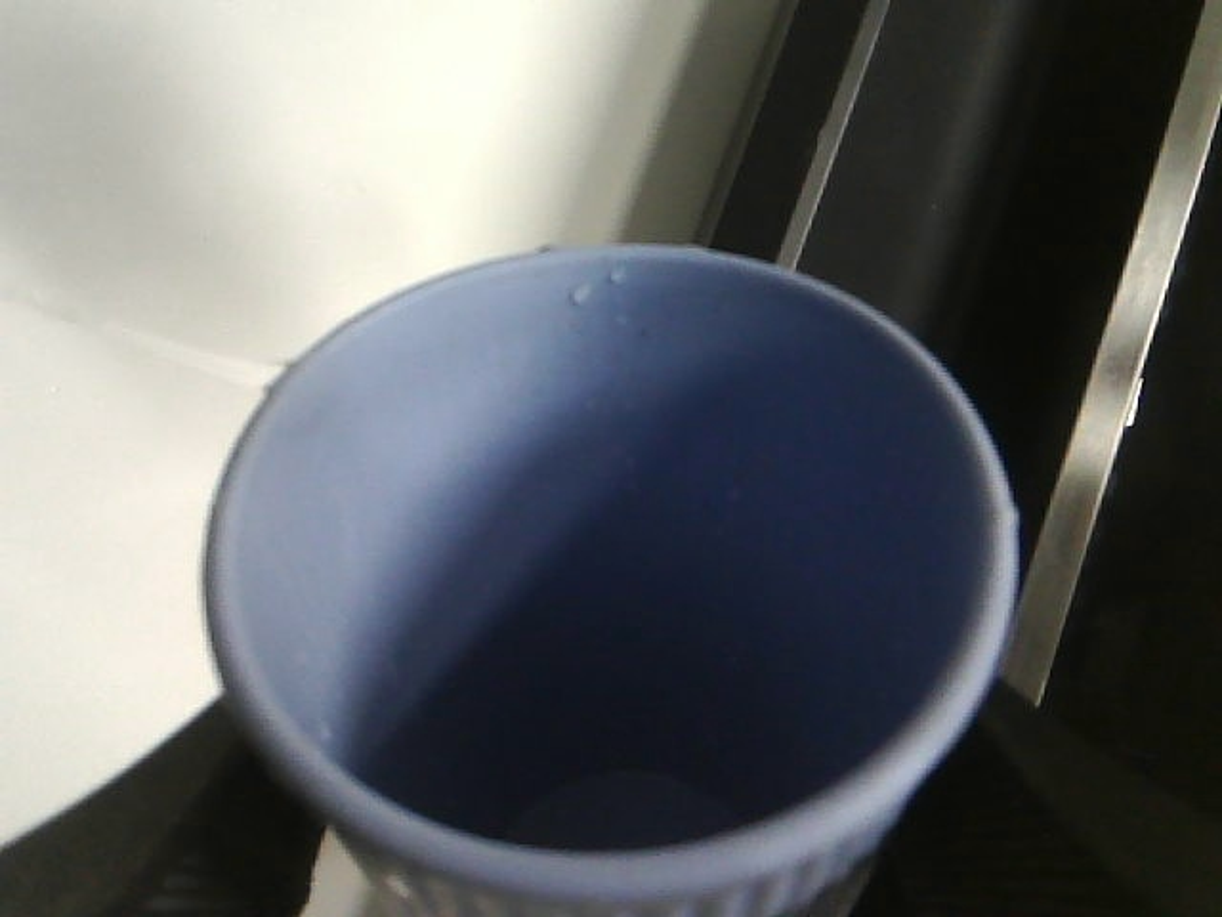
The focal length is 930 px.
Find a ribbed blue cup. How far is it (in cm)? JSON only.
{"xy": [613, 575], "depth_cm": 14.2}
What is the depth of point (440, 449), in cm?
11.8
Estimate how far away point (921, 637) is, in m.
0.097
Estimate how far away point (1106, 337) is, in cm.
28.8
